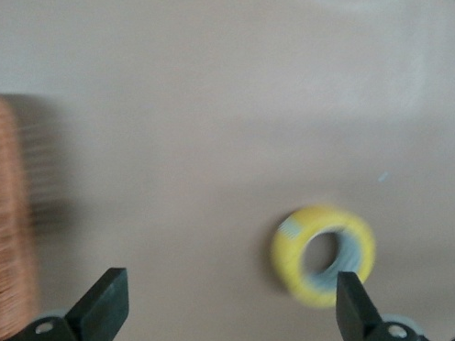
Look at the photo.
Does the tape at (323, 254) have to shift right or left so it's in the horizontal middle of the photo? left
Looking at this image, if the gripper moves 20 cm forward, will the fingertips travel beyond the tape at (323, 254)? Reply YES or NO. NO
